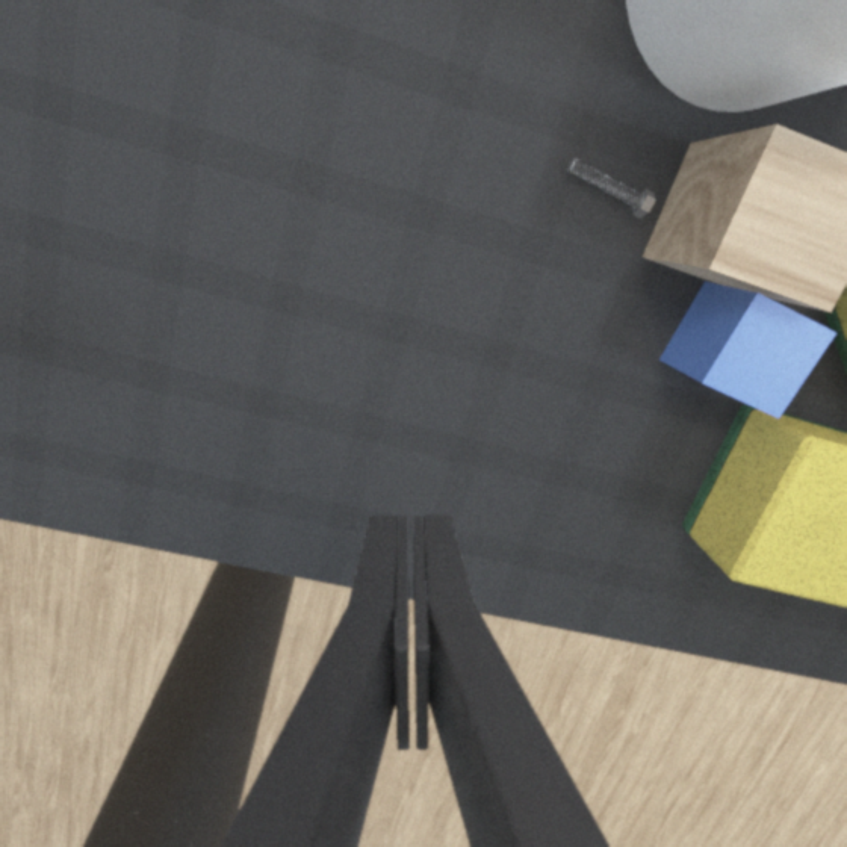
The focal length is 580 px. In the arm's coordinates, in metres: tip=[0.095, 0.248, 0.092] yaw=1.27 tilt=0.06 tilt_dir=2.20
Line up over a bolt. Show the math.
Bolt: pixel (613, 188)
Spot straight below the gripper: (399, 404)
Offset right in the picture ~ 0.072 m
Offset up in the picture ~ 0.077 m
Picture right, in the arm's axes = (cos(yaw), sin(yaw)) = (cos(1.27), sin(1.27)) = (0.296, 0.955)
Picture up, in the arm's axes = (-sin(yaw), cos(yaw)) = (-0.955, 0.296)
Move = offset right * picture right + offset up * picture up = 0.072 * (0.296, 0.955) + 0.077 * (-0.955, 0.296) = (-0.052, 0.092) m
New position = tip + move = (0.095, 0.248) + (-0.052, 0.092) = (0.043, 0.340) m
Distance to move = sqrt((-0.052)**2 + 0.092**2) = 0.106 m
Lined up before moving (within 0.02 m)? 0.106 >= 0.02, so no
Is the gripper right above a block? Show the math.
Block: pixel (746, 347)
Spot straight below the gripper: (399, 404)
Offset right in the picture ~ 0.113 m
Offset up in the picture ~ 0.028 m
Picture right, in the arm's axes = (cos(yaw), sin(yaw)) = (cos(1.27), sin(1.27)) = (0.296, 0.955)
Picture up, in the arm's axes = (-sin(yaw), cos(yaw)) = (-0.955, 0.296)
Move = offset right * picture right + offset up * picture up = 0.113 * (0.296, 0.955) + 0.028 * (-0.955, 0.296) = (0.007, 0.116) m
New position = tip + move = (0.095, 0.248) + (0.007, 0.116) = (0.102, 0.364) m
Distance to move = sqrt(0.007**2 + 0.116**2) = 0.116 m
Lined up (within 0.02 m)? 0.116 >= 0.02, so no
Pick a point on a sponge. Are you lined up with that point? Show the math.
Sponge: pixel (778, 505)
Spot straight below the gripper: (399, 404)
Offset right in the picture ~ 0.131 m
Offset up in the picture ~ -0.026 m
Picture right, in the arm's axes = (cos(yaw), sin(yaw)) = (cos(1.27), sin(1.27)) = (0.296, 0.955)
Picture up, in the arm's axes = (-sin(yaw), cos(yaw)) = (-0.955, 0.296)
Move = offset right * picture right + offset up * picture up = 0.131 * (0.296, 0.955) + (-0.026) * (-0.955, 0.296) = (0.064, 0.117) m
New position = tip + move = (0.095, 0.248) + (0.064, 0.117) = (0.159, 0.365) m
Distance to move = sqrt(0.064**2 + 0.117**2) = 0.133 m
Lined up (within 0.02 m)? 0.133 >= 0.02, so no
